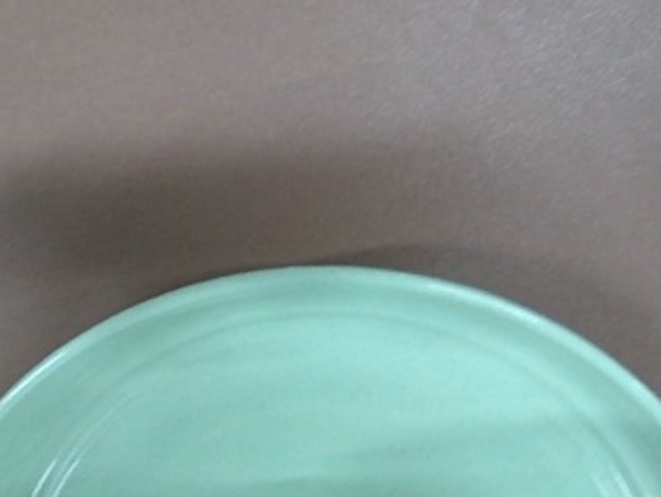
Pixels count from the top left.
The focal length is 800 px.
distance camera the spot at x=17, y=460 18.2 centimeters
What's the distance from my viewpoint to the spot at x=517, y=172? 18.4 centimeters
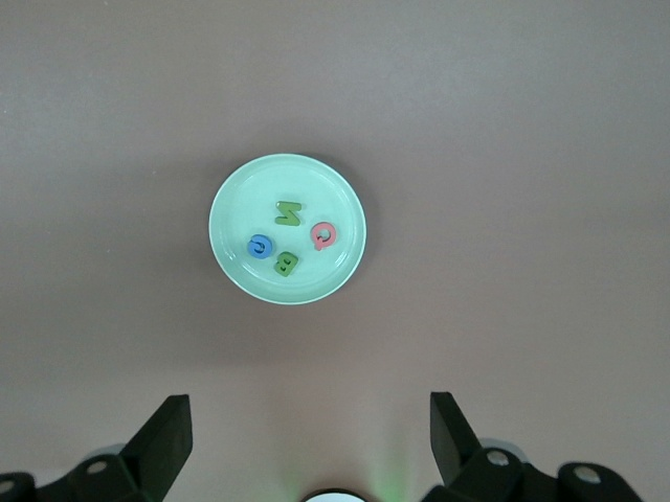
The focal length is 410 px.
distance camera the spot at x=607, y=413 62.8 centimeters
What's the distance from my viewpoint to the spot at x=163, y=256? 55.0 centimeters
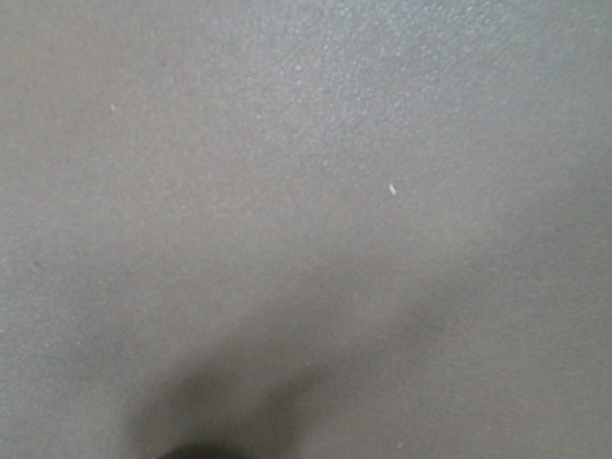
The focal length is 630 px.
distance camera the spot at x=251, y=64 14.4 centimeters
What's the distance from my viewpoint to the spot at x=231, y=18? 14.3 centimeters
